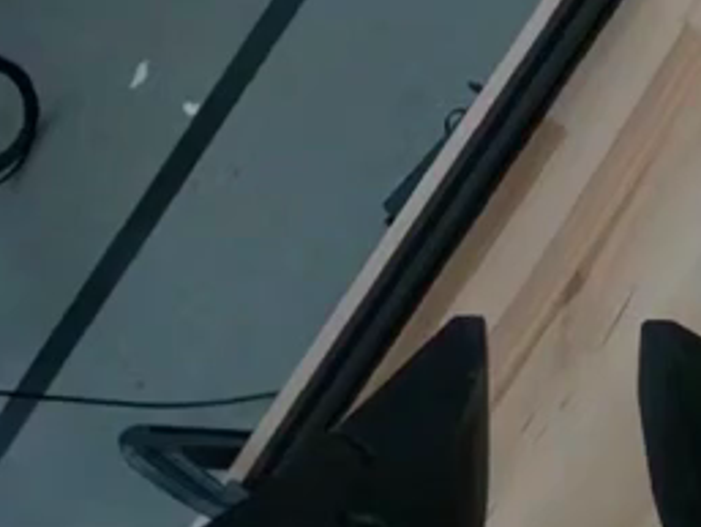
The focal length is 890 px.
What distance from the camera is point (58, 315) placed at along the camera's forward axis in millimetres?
2042

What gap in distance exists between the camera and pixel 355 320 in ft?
1.61

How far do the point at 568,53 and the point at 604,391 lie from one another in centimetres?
18.2

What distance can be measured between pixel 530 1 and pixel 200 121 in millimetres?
773

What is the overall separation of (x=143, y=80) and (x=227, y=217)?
0.45m

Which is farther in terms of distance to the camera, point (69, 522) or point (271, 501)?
point (69, 522)

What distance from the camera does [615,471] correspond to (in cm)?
40.7

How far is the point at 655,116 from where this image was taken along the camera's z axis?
0.43 m

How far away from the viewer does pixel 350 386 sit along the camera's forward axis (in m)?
0.49

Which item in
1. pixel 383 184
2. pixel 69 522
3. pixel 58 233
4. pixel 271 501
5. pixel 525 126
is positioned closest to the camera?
pixel 271 501

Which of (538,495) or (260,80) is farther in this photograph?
(260,80)

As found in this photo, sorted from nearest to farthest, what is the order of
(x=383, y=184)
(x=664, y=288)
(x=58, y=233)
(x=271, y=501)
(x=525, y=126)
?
(x=271, y=501) < (x=664, y=288) < (x=525, y=126) < (x=383, y=184) < (x=58, y=233)

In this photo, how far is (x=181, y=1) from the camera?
209.9 cm

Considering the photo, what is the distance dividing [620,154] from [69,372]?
1733 mm

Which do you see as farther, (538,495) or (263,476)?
(263,476)

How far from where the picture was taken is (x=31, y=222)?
2163mm

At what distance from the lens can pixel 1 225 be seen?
2219mm

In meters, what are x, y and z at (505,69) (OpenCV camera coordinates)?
(0.085, -0.106, 0.471)

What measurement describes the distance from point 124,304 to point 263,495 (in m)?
1.95

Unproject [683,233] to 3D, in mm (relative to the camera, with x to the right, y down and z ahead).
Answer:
(163, -14, 414)

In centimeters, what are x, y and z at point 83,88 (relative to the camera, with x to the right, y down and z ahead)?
(-62.4, -41.8, 219.1)

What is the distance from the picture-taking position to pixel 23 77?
225.0cm

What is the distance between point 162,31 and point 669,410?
2.14 m
